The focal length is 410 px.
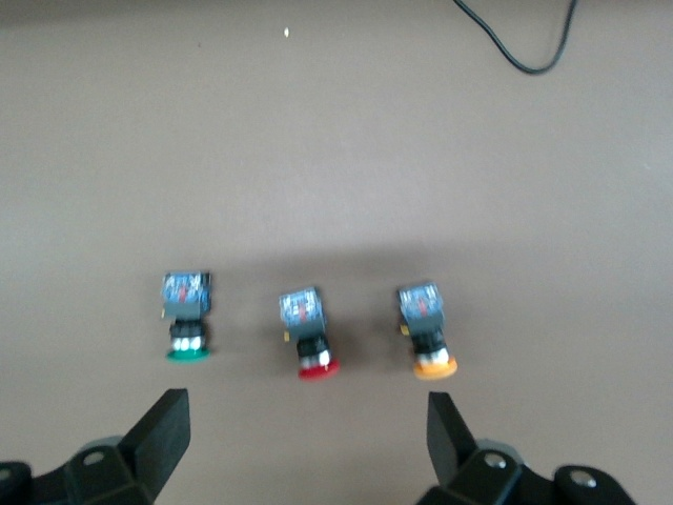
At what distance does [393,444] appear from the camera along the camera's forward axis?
39.0cm

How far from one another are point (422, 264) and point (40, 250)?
35.6 centimetres

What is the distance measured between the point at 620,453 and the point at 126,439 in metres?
0.455

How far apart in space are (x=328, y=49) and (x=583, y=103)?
23.7 cm

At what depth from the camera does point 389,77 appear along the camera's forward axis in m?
0.366

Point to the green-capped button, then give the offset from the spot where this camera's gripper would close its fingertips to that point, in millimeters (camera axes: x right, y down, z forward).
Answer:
[187,321], offset (-123, 0, 196)

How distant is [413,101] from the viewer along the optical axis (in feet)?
1.207

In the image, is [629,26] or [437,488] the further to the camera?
[629,26]

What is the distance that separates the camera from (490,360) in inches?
15.13

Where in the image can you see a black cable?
[536, 71]

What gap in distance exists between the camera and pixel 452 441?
0.116 meters

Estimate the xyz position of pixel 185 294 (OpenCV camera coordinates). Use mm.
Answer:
(-132, 34, 349)

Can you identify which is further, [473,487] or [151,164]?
[151,164]

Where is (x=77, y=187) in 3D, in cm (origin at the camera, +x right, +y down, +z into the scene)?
(-24.2, -6.1, 37.3)

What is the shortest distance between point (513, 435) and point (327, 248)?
9.99 inches

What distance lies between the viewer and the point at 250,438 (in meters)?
0.390

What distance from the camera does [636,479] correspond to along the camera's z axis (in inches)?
15.45

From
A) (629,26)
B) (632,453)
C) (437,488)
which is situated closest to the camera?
(437,488)

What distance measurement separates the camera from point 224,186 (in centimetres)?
37.3
